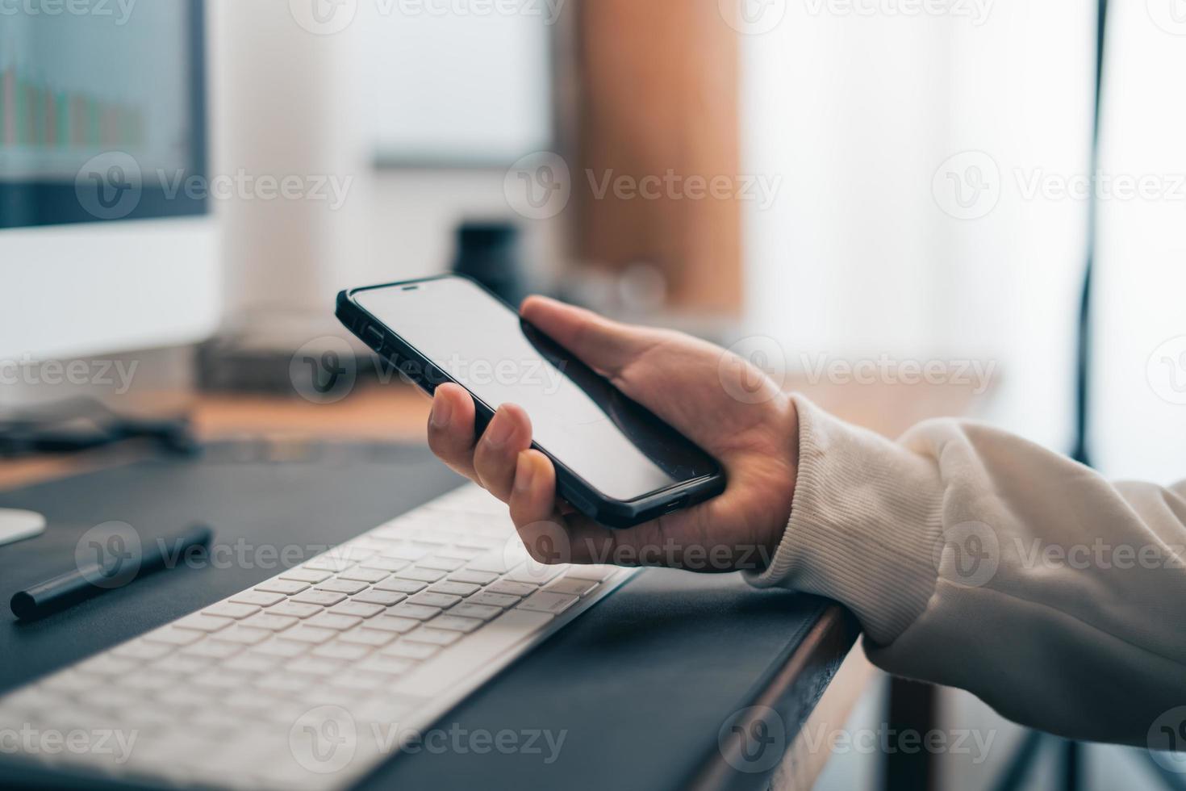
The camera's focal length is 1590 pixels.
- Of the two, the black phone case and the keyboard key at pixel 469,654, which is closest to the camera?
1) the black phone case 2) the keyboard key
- 2
